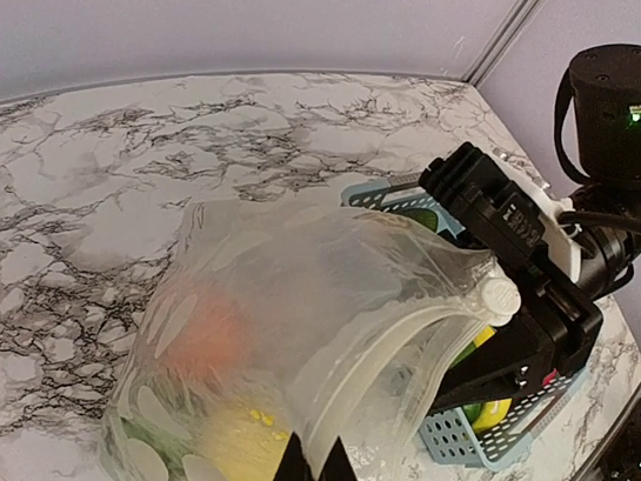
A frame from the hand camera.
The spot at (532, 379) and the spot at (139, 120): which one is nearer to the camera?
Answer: The spot at (532, 379) is closer to the camera.
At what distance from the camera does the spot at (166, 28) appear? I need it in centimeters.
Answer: Maybe 45.0 centimeters.
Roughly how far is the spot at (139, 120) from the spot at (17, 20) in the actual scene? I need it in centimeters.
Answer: Somewhere around 21.3 centimeters.
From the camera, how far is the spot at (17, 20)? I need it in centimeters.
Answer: Roughly 32.7 centimeters from the viewpoint.
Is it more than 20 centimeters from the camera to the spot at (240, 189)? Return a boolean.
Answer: True
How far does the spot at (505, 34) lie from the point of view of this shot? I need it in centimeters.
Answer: Approximately 70.9 centimeters.
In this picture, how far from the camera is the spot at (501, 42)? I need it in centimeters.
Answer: It's about 72.5 centimeters away.
